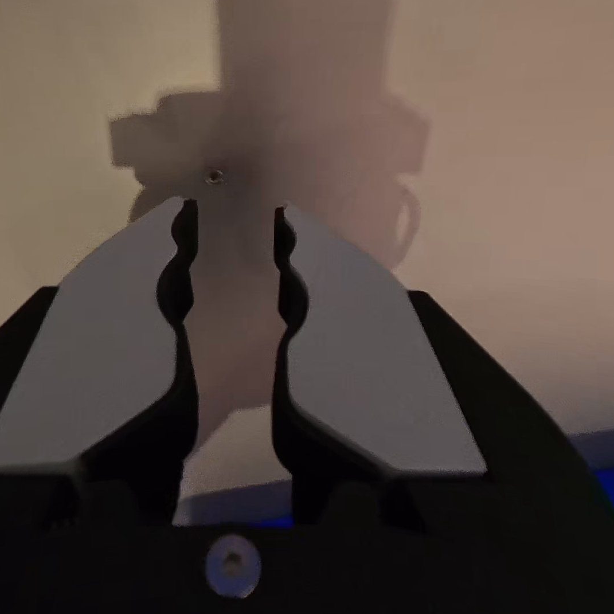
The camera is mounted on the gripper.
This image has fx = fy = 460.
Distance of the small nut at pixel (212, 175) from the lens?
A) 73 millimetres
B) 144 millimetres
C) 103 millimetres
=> B
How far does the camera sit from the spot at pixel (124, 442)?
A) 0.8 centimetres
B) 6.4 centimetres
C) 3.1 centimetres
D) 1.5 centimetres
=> B
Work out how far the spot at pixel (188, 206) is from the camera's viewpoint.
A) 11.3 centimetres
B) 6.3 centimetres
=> A
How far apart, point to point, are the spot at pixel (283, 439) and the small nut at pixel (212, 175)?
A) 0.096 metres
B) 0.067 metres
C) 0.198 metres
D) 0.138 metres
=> A
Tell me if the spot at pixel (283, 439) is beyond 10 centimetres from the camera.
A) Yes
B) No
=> B
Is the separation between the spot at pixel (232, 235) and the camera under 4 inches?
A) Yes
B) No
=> B
